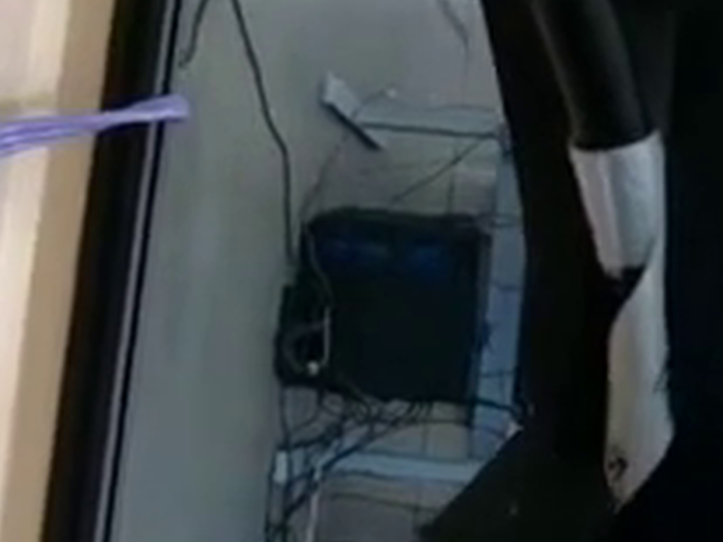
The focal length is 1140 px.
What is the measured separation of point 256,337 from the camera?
9.269ft

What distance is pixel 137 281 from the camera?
45.5 cm

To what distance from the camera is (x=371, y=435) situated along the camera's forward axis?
3351mm

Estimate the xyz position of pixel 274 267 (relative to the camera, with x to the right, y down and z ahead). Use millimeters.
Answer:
(-202, -11, 2876)

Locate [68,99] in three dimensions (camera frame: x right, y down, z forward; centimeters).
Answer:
(-10.4, -6.3, 43.4)

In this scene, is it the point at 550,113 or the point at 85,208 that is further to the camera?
the point at 85,208

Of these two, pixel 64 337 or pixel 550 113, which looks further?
pixel 64 337

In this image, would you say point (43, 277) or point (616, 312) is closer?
point (616, 312)

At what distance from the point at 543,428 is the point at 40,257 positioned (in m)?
0.359

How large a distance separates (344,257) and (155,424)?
3.041ft

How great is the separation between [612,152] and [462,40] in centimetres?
419.3

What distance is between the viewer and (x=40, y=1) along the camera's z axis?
1.341ft

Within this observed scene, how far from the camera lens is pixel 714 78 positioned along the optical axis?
8.9 centimetres

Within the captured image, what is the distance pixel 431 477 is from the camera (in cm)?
332.5

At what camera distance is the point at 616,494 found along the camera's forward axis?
8.5cm

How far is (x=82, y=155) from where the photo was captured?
1.465ft

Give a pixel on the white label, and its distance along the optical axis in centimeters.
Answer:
[630,368], 8.9 centimeters

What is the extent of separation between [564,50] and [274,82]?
2.677 m
